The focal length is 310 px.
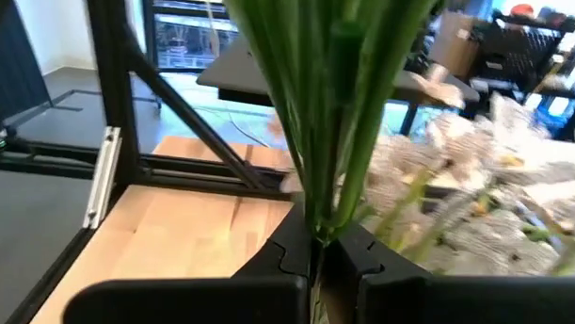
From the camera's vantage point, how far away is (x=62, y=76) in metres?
2.980

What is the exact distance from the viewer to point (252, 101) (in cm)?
86.8

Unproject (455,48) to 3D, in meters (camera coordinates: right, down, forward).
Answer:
(1.103, -0.743, 1.983)

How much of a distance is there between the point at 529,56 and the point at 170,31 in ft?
8.969

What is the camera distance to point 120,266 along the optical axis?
38.7 cm

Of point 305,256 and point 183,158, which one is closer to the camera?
point 305,256

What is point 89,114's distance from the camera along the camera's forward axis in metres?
2.445

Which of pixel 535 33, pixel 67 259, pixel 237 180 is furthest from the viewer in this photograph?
pixel 535 33

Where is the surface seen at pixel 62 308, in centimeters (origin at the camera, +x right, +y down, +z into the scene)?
(-24.7, 16.1, 33.1)

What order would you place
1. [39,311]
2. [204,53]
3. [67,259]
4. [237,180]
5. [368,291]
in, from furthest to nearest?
[204,53], [237,180], [67,259], [39,311], [368,291]

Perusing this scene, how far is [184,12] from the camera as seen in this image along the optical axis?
2.582 meters

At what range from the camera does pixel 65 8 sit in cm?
287.4

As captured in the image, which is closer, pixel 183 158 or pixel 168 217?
pixel 168 217

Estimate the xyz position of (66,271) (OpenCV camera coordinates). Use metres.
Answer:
(-0.271, 0.134, 0.370)

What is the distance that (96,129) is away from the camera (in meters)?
2.267

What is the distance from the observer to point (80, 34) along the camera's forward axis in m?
3.033

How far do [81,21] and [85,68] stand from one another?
46.0cm

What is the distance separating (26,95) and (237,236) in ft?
8.919

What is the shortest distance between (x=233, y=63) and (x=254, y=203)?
63.1 centimetres

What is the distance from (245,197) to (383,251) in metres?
0.484

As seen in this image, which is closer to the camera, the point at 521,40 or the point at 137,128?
the point at 137,128

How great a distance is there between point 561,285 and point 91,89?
11.205ft

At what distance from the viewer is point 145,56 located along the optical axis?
0.428 meters
